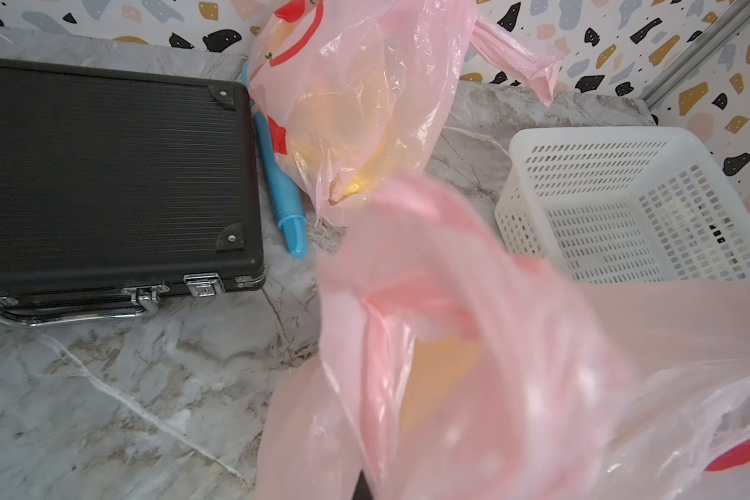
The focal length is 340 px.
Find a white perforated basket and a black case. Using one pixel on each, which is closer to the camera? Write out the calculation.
White perforated basket: at (621, 201), depth ≈ 54.3 cm
Black case: at (86, 208), depth ≈ 26.9 cm
Compare the depths: 26.9 < 54.3
Answer: black case
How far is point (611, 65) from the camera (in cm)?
61.3
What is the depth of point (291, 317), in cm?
34.5
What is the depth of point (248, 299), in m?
0.338
